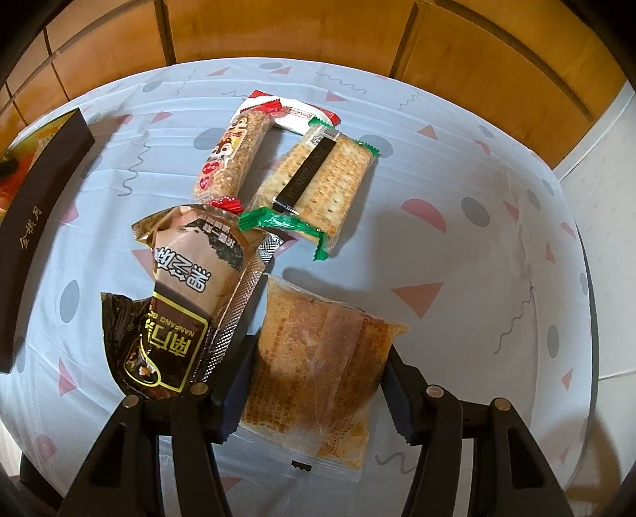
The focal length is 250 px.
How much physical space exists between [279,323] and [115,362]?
0.266ft

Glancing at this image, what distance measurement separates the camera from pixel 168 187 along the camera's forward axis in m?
0.145

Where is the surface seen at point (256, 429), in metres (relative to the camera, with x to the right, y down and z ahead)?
(-0.027, 0.068, 0.092)

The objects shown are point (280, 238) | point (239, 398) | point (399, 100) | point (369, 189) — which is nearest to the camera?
point (239, 398)

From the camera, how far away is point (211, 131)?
0.556ft

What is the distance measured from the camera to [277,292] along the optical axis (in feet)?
0.359

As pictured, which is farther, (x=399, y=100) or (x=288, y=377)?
(x=399, y=100)

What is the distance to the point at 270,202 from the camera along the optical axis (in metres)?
0.114

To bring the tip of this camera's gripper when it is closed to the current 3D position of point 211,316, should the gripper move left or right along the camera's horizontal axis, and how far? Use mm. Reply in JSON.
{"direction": "left", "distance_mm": 48}

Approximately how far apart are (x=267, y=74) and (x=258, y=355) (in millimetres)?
300

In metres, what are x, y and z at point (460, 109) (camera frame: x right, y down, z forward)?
(0.210, -0.246, 0.248)

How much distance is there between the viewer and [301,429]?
0.090 meters

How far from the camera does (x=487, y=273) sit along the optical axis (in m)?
0.151

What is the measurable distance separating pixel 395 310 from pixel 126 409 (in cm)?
13.7

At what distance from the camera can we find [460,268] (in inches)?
5.87

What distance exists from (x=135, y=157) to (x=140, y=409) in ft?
0.670

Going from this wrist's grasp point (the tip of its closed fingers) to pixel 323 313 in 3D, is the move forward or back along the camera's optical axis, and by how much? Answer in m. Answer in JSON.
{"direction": "back", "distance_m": 0.028}

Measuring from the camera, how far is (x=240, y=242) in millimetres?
115

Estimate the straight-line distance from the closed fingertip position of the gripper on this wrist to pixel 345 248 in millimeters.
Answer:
57

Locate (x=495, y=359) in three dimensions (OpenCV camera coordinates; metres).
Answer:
(0.124, 0.057, 0.129)

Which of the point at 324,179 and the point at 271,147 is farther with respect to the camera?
the point at 271,147

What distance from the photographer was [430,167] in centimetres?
18.1

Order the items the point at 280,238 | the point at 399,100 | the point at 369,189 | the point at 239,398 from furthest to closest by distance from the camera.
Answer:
the point at 399,100 > the point at 369,189 > the point at 280,238 > the point at 239,398

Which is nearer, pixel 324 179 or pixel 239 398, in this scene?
pixel 239 398

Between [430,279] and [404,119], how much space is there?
18.0 cm

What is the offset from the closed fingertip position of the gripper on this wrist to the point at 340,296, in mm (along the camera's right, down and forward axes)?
(12, -26, 3)

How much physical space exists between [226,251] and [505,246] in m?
0.213
